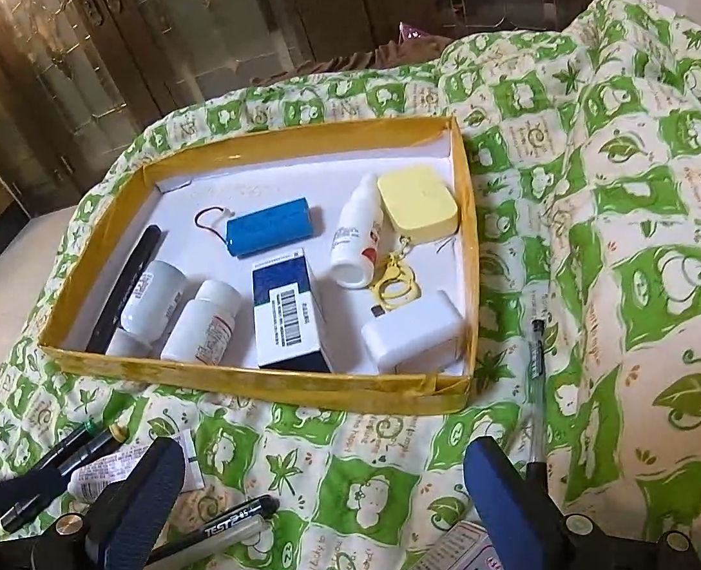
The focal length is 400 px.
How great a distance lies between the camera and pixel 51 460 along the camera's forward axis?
0.200 m

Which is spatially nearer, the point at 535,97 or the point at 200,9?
the point at 535,97

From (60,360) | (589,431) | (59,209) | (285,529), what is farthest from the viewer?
(59,209)

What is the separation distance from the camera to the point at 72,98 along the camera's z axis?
131.6 cm

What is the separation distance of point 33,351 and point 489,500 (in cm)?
37.3

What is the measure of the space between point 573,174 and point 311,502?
0.721 ft

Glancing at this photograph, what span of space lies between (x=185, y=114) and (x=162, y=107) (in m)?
1.181

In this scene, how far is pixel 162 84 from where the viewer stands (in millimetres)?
1224

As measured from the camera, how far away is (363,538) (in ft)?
0.510

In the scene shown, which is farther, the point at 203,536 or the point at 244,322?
the point at 244,322

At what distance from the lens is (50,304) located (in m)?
0.324

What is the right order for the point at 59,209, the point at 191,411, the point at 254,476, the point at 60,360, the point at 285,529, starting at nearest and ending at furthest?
the point at 285,529 → the point at 254,476 → the point at 191,411 → the point at 60,360 → the point at 59,209

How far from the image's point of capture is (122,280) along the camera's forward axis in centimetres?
29.5

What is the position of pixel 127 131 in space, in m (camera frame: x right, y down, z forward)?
(-0.944, -0.702, 1.437)

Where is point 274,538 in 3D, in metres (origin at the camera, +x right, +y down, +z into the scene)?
(-0.036, 0.123, 0.162)

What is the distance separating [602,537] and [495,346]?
154 millimetres

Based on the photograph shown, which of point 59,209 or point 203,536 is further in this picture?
point 59,209

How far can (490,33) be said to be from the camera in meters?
0.370

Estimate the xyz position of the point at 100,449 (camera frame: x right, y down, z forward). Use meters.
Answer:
(-0.168, 0.107, 0.210)

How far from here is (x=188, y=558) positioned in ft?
0.518

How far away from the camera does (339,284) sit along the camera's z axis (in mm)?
252

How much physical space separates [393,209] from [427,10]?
0.928 metres

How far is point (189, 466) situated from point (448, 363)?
160 mm
